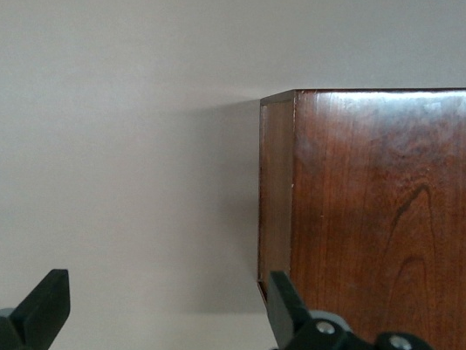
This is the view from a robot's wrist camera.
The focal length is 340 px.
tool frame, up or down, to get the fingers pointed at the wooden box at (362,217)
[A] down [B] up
[A]
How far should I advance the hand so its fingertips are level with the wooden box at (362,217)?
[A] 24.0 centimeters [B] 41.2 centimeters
[A]
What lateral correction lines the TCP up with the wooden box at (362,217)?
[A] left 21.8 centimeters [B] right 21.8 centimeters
[B]
